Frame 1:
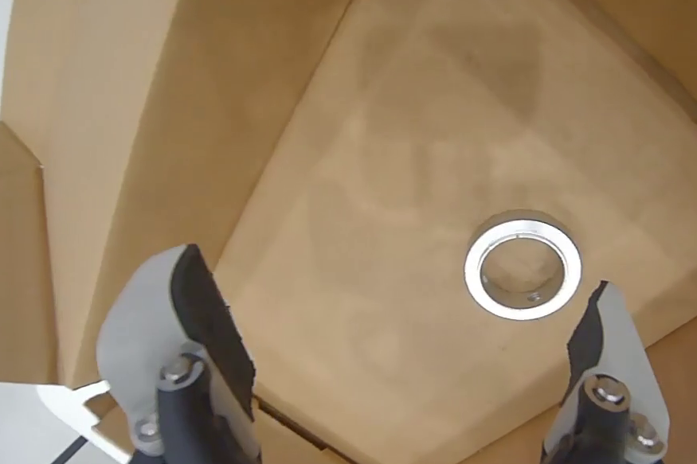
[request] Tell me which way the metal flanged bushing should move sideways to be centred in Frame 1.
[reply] left
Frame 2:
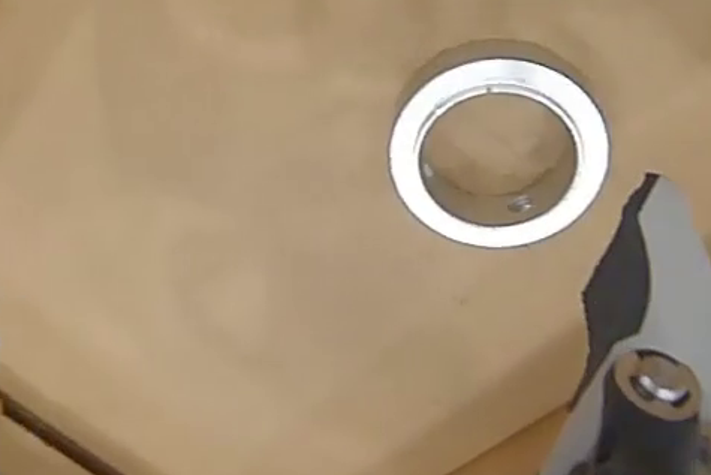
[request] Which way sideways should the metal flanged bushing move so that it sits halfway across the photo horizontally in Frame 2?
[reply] left
